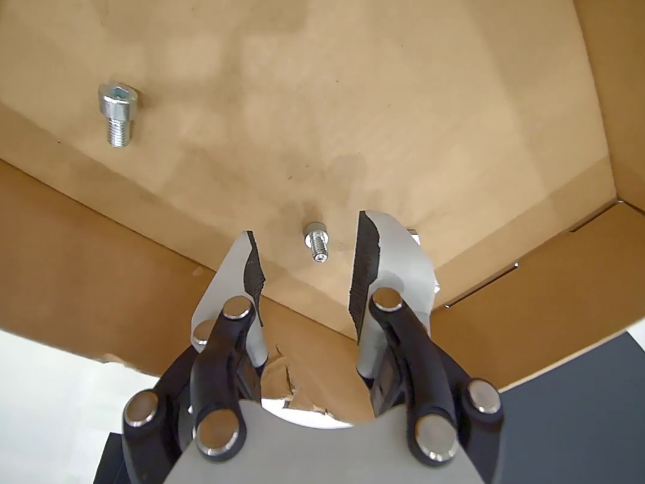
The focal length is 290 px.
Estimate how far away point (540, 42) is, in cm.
11.0
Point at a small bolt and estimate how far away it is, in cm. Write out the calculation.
Pixel: (316, 242)
Opposite edges: (311, 223), (323, 262)
Size in the image = √((323 − 311)² + (262 − 223)²) = 41 px
Actual size ≈ 2.1 cm
Depth = focal length × actual size / size in the image = 290 × 2.1 / 41 = 14.9 cm
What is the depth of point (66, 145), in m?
0.109
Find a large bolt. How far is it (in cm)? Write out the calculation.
Pixel: (118, 111)
Opposite edges: (114, 147), (119, 83)
Size in the image = √((119 − 114)² + (147 − 83)²) = 64 px
Actual size ≈ 2.3 cm
Depth = focal length × actual size / size in the image = 290 × 2.3 / 64 = 10.4 cm
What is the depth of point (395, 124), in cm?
12.4
